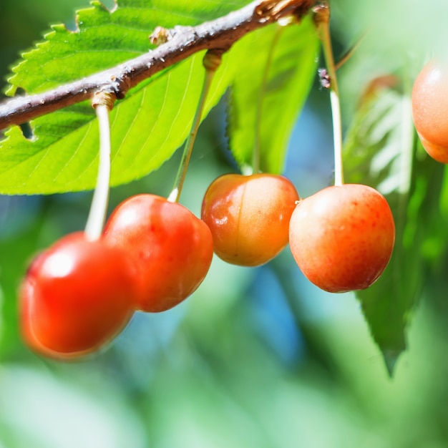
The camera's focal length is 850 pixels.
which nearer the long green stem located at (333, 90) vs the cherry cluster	The cherry cluster.
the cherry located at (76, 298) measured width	19 millimeters.
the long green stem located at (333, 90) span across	2 millimeters.
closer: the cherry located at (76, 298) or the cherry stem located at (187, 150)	The cherry.
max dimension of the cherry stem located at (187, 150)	32 millimeters.
